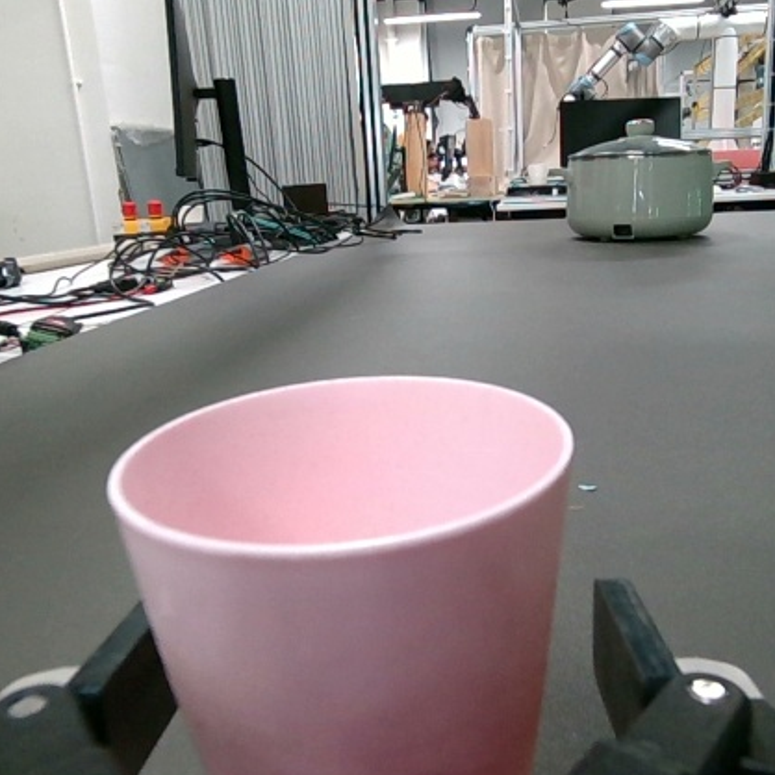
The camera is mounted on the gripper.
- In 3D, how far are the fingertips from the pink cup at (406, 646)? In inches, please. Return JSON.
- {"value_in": 3.0}
